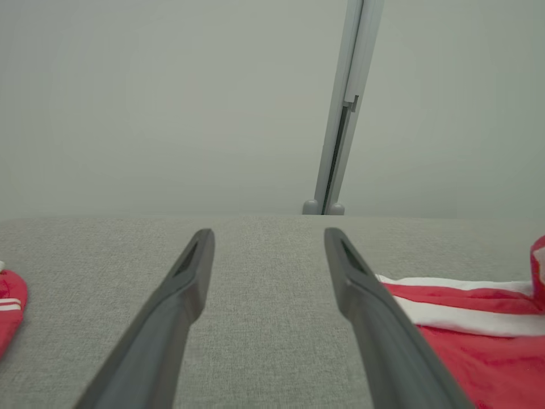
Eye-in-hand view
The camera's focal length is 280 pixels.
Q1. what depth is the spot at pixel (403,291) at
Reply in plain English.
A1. Looks like 25 cm.

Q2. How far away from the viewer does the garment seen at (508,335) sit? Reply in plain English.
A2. About 21 cm.

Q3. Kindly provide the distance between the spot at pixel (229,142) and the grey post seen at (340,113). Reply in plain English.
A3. I'd say 27 cm.

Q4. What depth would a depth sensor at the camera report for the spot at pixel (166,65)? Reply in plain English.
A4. I'd estimate 57 cm.

